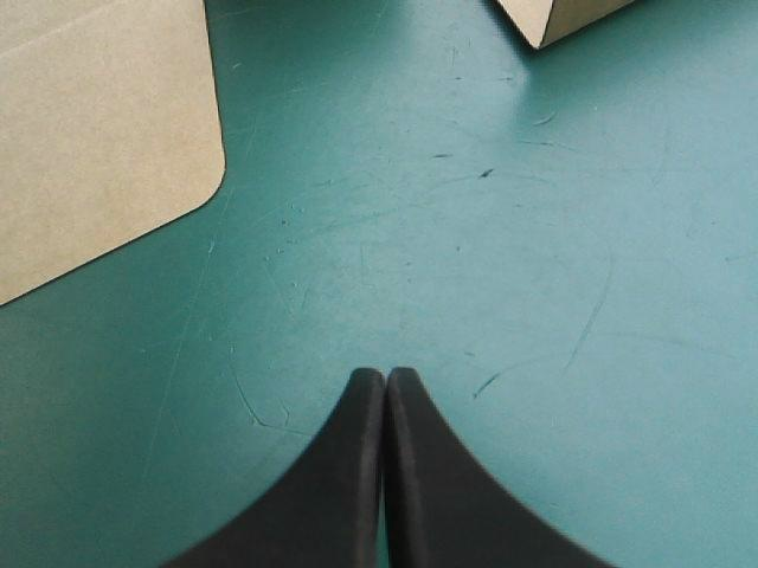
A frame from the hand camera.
What lateral offset do the fingertips have to make up to be aligned with the brown cardboard box at pixel (111, 150) in inches? Return JSON. Positive means right.
Answer: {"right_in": -4.1}
How far ahead of the fingertips, in the direction they point, is the brown cardboard box at pixel (111, 150) in inches? Return JSON.
Answer: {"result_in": 4.9}
